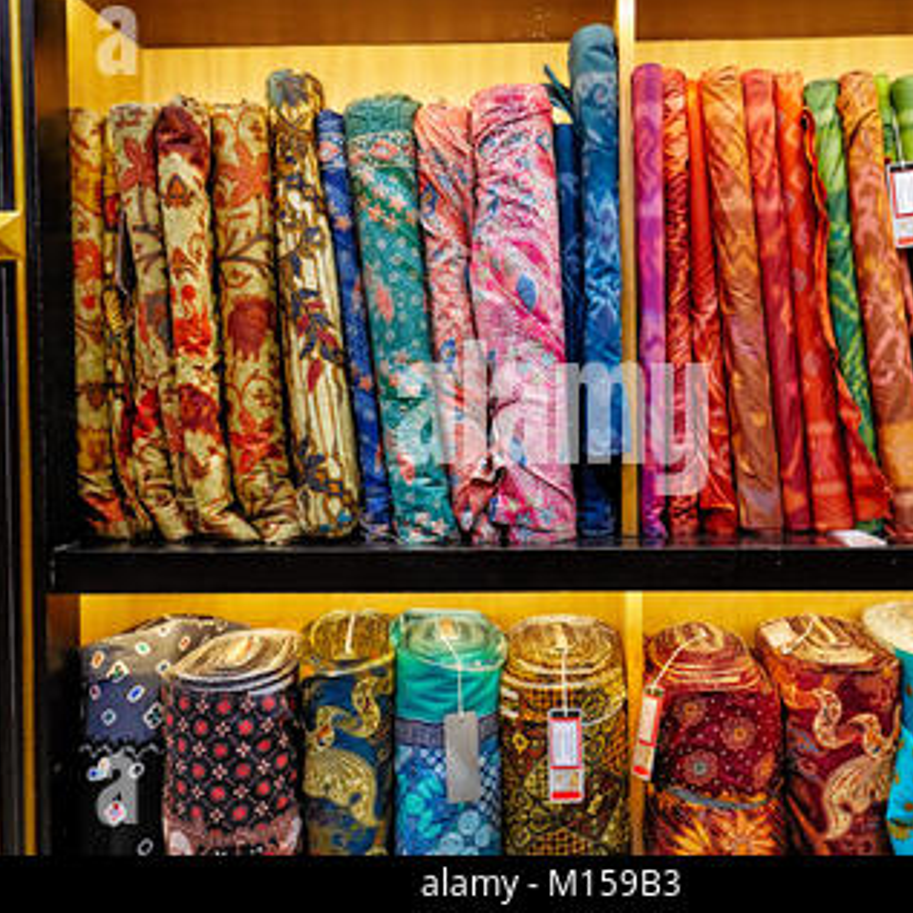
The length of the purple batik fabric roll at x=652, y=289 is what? 53.9 cm
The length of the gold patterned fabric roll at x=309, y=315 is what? 53.5 cm
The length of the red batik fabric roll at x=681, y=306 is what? 54.7 cm
